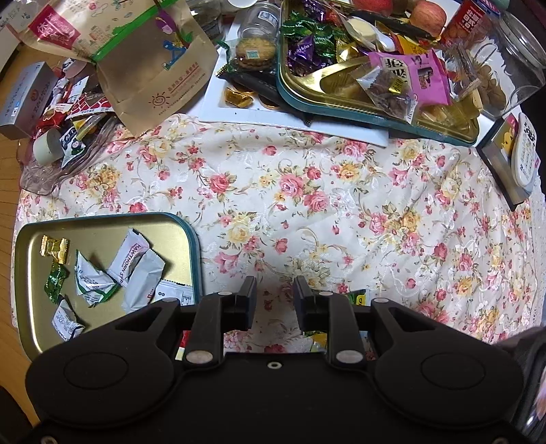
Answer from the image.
<question>What distance is the brown paper bag at pixel (154, 68) from the camera at? Reply in plain English.</question>
<answer>The depth of the brown paper bag at pixel (154, 68) is 0.221 m.</answer>
<question>What's the camera depth reading for the large tray at pixel (341, 109)? Reply in plain English.</question>
<answer>The distance between the lens and the large tray at pixel (341, 109) is 0.238 m.</answer>
<question>camera to the surface at (449, 114) distance pls
Reply in plain English.</question>
<answer>Measured from the camera, the surface at (449, 114) is 0.262 m away.</answer>
<question>At what distance from the camera does the surface at (147, 210) appear? Reply in plain English.</question>
<answer>From the viewpoint of this photo, the surface at (147, 210) is 0.267 m away.</answer>
<question>Depth estimate for the surface at (357, 279), please. Reply in plain English.</question>
<answer>From the viewpoint of this photo, the surface at (357, 279) is 0.261 m away.</answer>
